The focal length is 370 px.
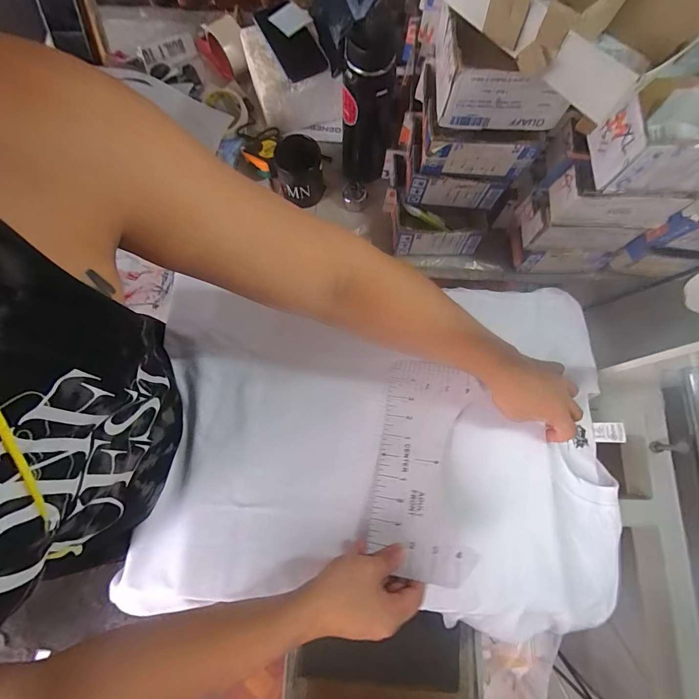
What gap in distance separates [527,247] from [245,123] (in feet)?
2.02

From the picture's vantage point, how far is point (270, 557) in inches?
17.80

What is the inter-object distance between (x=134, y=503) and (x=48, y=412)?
206 millimetres

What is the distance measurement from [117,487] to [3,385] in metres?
0.19

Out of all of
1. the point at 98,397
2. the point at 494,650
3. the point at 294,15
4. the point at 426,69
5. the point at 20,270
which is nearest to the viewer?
the point at 20,270

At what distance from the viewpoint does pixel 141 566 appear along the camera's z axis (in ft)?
1.51

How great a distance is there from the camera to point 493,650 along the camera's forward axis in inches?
38.54

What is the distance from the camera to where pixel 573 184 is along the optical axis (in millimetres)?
498

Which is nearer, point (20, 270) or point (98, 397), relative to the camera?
point (20, 270)

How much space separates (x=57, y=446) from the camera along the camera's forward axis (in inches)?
10.15

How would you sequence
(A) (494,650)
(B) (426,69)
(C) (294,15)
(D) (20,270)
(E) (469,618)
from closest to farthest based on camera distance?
(D) (20,270) < (E) (469,618) < (B) (426,69) < (C) (294,15) < (A) (494,650)

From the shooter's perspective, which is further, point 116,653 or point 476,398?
point 476,398

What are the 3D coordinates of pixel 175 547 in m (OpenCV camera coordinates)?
(-0.219, 0.249, 0.461)

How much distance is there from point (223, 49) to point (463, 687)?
1186mm

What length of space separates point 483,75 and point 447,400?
386mm

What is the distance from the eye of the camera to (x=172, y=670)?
30.8 centimetres

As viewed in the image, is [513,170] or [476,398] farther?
[513,170]

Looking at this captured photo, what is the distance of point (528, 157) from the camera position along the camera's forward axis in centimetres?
52.0

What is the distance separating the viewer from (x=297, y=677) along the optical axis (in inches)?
20.22

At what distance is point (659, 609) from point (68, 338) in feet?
3.28

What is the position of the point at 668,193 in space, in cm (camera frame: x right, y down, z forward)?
(40.5, -19.8, 46.4)

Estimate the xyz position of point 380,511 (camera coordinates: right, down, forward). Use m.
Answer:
(0.038, 0.200, 0.452)

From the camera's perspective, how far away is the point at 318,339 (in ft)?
1.68
